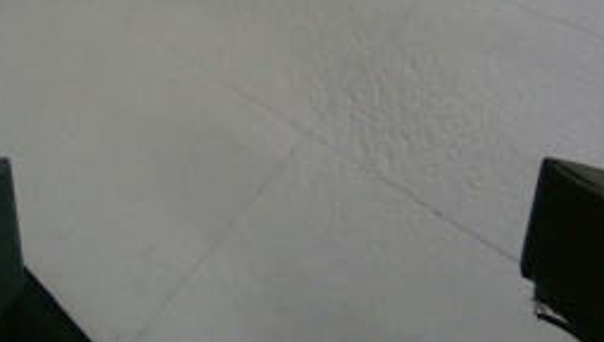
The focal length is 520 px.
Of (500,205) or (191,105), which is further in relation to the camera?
(191,105)

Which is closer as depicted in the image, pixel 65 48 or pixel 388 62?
pixel 388 62

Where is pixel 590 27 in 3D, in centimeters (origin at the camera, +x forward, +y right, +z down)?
(20.8, 10.7, -5.4)

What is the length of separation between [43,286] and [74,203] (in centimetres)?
3.4

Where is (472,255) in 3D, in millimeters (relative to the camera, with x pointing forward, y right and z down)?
(177, 53, 27)

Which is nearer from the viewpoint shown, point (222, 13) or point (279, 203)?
point (279, 203)

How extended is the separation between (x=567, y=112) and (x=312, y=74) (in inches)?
3.59

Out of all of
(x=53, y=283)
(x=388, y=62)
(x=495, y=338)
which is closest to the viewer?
(x=495, y=338)

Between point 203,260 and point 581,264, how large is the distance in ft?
0.411

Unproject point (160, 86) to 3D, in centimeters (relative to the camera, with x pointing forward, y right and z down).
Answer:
(21.9, -6.2, -3.7)

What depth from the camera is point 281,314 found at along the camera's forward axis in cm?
17.4

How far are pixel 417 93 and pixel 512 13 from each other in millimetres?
52

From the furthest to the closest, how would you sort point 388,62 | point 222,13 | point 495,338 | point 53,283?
1. point 222,13
2. point 388,62
3. point 53,283
4. point 495,338

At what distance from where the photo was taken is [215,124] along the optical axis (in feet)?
0.682

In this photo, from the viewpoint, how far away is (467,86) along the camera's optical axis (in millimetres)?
203

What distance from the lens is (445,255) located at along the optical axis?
0.178 meters

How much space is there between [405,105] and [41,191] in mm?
151

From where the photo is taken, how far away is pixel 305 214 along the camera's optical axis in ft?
0.617

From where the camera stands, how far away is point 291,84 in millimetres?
212

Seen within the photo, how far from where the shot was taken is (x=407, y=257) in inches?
7.02

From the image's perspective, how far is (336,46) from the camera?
218 millimetres

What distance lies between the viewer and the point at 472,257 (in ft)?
0.579

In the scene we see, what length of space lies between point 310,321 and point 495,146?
8.9cm
